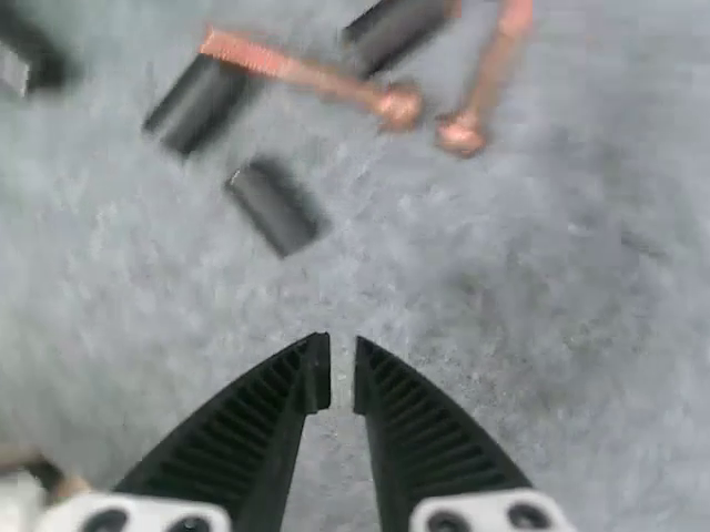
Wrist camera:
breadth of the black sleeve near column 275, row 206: 2.2 cm
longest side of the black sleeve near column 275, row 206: 3.7 cm
